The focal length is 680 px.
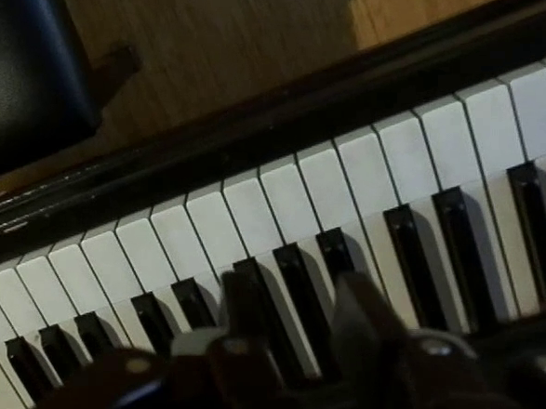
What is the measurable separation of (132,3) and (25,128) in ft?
1.62

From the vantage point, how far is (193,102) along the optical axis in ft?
3.78

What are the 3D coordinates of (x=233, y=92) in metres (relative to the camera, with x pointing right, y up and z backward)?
(-0.067, 0.186, -1.150)

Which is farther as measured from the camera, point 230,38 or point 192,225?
point 230,38

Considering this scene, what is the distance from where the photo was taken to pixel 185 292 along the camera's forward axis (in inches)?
16.75

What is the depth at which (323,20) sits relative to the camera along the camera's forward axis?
1.12 metres

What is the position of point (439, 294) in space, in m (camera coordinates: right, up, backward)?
(0.100, -0.056, -0.435)

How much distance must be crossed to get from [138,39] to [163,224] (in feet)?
2.53

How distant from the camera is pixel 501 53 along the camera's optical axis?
40.7 cm

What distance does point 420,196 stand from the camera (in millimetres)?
412

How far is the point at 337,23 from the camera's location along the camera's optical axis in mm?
1123

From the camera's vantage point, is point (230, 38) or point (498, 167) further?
point (230, 38)

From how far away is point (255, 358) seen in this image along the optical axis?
12.4 centimetres

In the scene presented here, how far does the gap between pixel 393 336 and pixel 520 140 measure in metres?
0.29

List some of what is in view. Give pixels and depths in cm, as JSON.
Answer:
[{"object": "keyboard", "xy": [368, 165], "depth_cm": 40.4}]

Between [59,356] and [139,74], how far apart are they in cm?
77.2

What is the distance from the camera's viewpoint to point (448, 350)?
0.13 meters

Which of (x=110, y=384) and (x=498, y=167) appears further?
(x=498, y=167)
